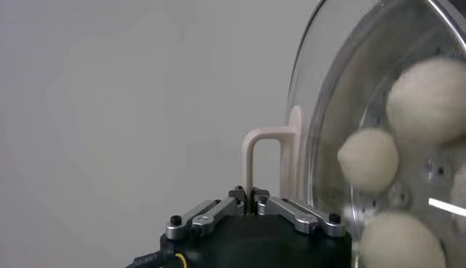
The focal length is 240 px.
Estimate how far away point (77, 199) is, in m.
0.525
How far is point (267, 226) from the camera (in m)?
0.160
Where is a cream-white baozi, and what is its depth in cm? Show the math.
Position in the image: (368, 153)
Endpoints: (358, 131), (381, 191)
Size in pixels = √((381 − 358)² + (191 − 131)²) = 64 px
Real size ≈ 7.4 cm
Depth = focal length × real size ÷ size in pixels = 240 × 7.4 ÷ 64 = 27.8 cm
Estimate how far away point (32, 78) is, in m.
0.485
